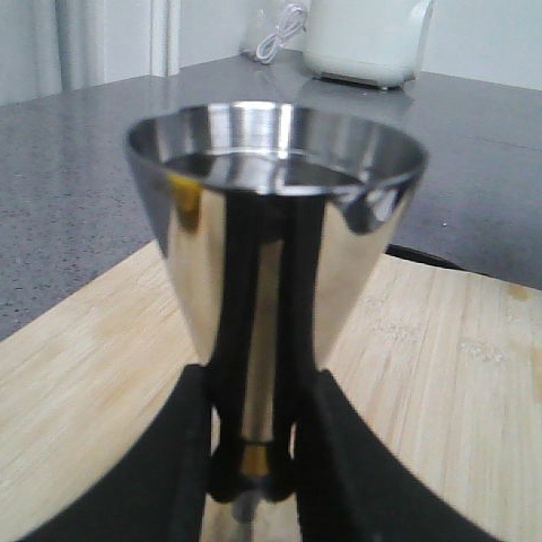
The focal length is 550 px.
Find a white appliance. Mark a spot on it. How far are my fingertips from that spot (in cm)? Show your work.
Where the fingertips would meet: pixel (256, 406), depth: about 11.6 cm
White appliance: pixel (368, 42), depth: about 92.7 cm
Ahead = object depth - fingertip depth = 92.7 - 11.6 = 81.1 cm
Right of the fingertips: about 18.4 cm
Down from the fingertips: about -37.3 cm
Total distance = sqrt(ahead^2 + right^2 + down^2) = sqrt(81.1^2 + 18.4^2 + (-37.3)^2) = 91.1 cm
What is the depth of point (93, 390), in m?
0.214
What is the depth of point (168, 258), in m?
0.083
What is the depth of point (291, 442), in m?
0.084
